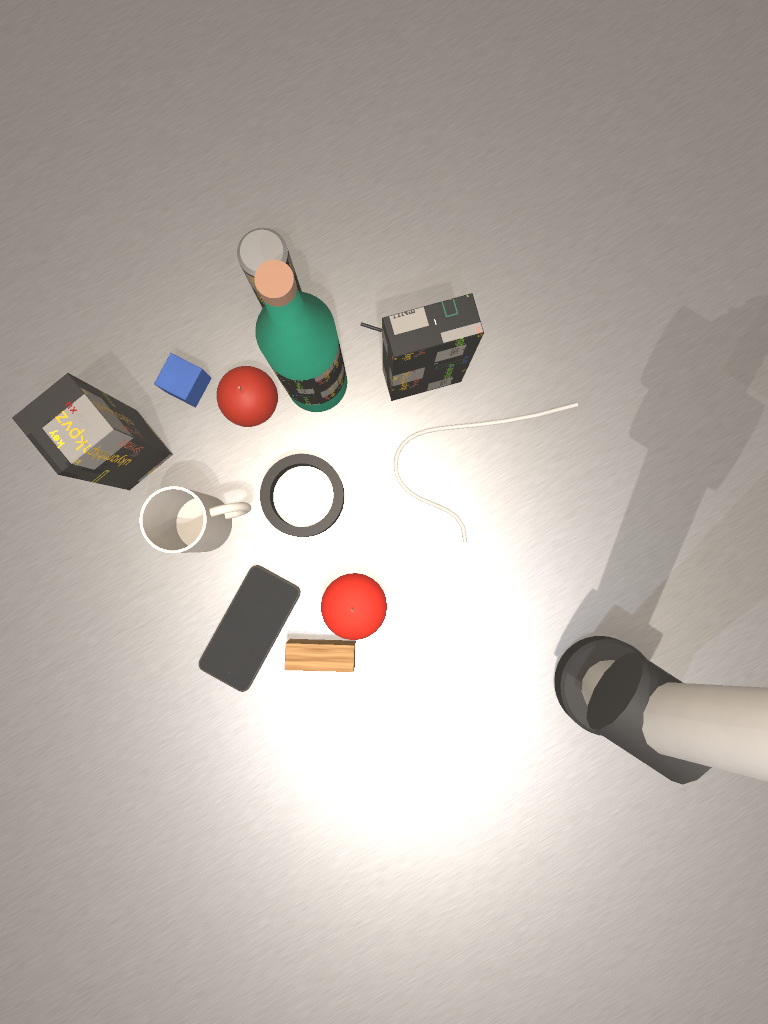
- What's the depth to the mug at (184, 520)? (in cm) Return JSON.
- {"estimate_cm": 76.5}
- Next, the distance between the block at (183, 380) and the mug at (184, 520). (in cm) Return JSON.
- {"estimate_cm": 16.7}
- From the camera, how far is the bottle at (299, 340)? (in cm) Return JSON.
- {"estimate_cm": 55.6}
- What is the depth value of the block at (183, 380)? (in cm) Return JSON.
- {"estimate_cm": 73.6}
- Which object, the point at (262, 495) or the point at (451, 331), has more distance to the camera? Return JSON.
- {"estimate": "point at (262, 495)"}
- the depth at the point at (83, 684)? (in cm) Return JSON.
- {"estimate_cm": 75.9}
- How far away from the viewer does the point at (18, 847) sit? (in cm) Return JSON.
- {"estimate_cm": 74.8}
